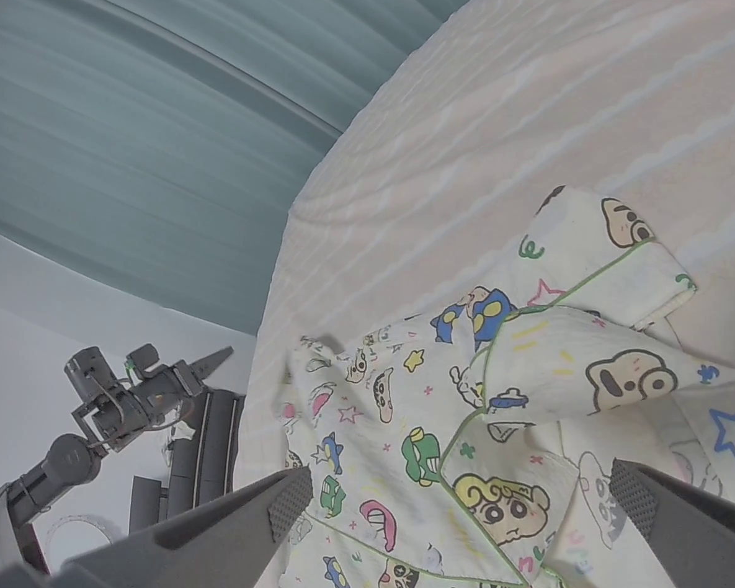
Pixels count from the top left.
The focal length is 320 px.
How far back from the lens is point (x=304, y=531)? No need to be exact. 345 mm
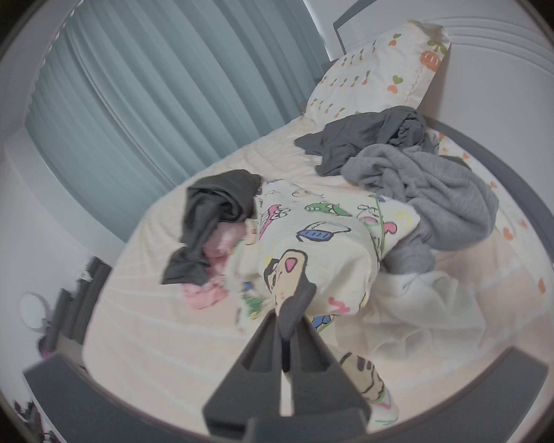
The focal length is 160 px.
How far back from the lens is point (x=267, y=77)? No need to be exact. 940 mm
